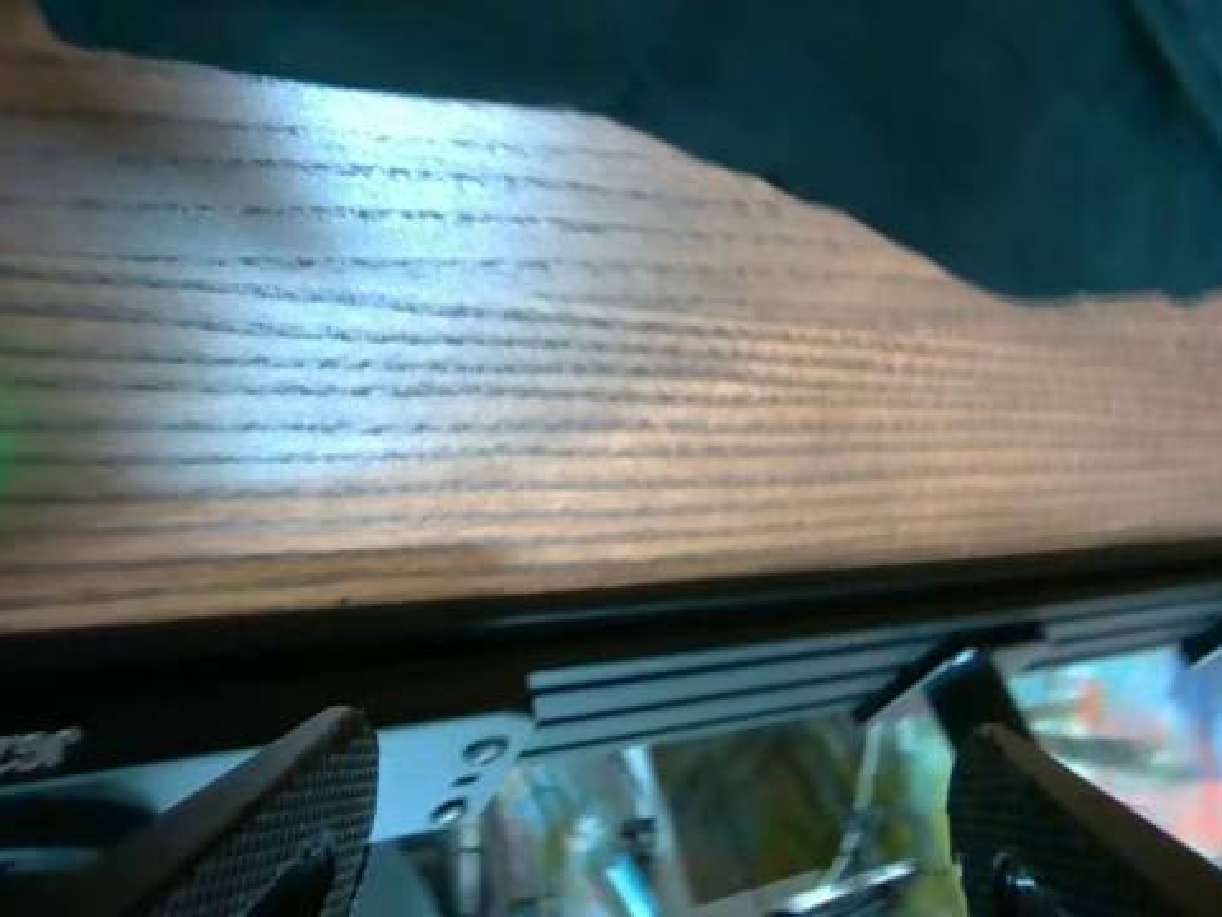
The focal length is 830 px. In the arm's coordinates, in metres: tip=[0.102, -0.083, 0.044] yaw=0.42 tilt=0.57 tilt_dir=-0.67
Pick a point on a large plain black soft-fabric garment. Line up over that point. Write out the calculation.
Large plain black soft-fabric garment: pixel (1093, 143)
Where the gripper would land: (559, 382)
Error right in the image ~ 0.082 m
Error up in the image ~ 0.027 m
Image right, in the arm's axes = (cos(yaw), sin(yaw)) = (cos(0.42), sin(0.42)) = (0.913, 0.408)
Image up, in the arm's axes = (-sin(yaw), cos(yaw)) = (-0.408, 0.913)
Move = error right * image right + error up * image up = 0.082 * (0.913, 0.408) + 0.027 * (-0.408, 0.913) = (0.064, 0.058) m
Goal = tip + move = (0.102, -0.083) + (0.064, 0.058) = (0.166, -0.025) m
Length of the move = sqrt(0.064**2 + 0.058**2) = 0.086 m
Lined up before moving (within 0.02 m)? 0.086 >= 0.02, so no
